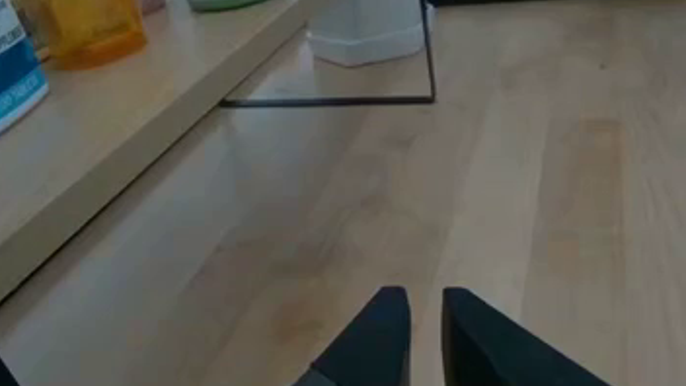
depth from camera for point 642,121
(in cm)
42.8
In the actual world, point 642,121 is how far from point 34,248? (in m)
0.396
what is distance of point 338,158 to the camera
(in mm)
463
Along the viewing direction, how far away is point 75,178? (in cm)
17.5
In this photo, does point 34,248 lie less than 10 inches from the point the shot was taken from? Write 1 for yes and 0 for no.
1
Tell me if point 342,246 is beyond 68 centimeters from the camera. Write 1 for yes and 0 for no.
0
